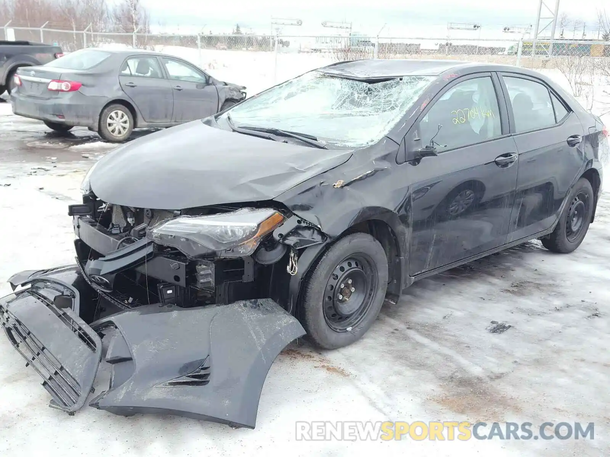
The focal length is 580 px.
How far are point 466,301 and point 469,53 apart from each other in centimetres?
1313

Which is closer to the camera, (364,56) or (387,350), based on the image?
(387,350)

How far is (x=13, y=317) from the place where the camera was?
10.6ft

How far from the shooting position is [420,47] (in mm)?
16141

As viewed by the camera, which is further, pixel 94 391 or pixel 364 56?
pixel 364 56

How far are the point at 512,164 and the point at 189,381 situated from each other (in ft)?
9.54

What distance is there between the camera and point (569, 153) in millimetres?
4949

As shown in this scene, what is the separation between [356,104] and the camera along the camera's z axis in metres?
4.07

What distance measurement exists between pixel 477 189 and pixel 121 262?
8.03 ft

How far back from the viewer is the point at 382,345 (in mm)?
3654

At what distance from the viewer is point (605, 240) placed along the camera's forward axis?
607 cm

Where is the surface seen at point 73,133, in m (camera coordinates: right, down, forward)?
(-4.37, -1.79, 10.94)

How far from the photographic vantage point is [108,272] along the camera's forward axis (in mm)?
3002

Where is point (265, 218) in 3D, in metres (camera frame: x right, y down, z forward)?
(-0.20, -0.05, 2.88)

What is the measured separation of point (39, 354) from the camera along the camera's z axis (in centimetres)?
294

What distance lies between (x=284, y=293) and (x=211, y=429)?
80 centimetres

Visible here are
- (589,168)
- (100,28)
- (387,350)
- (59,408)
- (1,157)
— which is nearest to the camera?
(59,408)

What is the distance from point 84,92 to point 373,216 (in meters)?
7.53

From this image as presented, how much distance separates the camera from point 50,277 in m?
3.52

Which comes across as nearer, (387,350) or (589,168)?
(387,350)

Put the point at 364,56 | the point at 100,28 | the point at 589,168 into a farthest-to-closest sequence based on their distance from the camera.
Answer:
the point at 100,28 > the point at 364,56 > the point at 589,168

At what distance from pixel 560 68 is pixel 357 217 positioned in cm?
1420

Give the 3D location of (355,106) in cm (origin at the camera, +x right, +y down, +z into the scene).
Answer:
(35, -85, 404)
